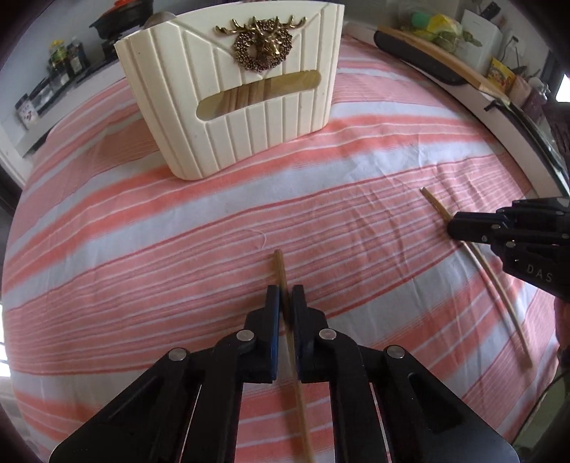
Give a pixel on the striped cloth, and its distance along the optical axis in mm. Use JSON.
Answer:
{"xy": [178, 214], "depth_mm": 150}

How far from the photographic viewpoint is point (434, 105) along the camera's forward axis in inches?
9.60

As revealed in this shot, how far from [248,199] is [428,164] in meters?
0.179

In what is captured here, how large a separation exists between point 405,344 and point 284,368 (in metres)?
0.076

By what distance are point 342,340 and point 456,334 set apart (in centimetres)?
11.3

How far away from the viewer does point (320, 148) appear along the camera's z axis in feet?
0.590

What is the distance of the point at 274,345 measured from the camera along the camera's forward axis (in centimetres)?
7.7

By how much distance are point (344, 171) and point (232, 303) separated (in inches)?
5.11

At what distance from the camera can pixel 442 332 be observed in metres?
0.112

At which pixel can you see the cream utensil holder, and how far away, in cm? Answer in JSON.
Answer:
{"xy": [242, 107], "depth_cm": 13.1}

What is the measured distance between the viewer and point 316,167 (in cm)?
17.0

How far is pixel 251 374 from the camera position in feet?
0.216

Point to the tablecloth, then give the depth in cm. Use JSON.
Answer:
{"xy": [143, 232], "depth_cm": 14.4}

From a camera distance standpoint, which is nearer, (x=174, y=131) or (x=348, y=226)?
(x=174, y=131)

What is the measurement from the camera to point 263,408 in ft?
0.315

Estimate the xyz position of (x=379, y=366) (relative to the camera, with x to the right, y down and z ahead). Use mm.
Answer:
(36, 49, 66)

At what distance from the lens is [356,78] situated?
248 millimetres

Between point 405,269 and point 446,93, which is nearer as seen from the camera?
point 405,269

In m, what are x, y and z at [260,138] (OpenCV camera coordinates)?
(-0.018, -0.078, 0.163)

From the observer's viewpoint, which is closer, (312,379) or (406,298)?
(312,379)
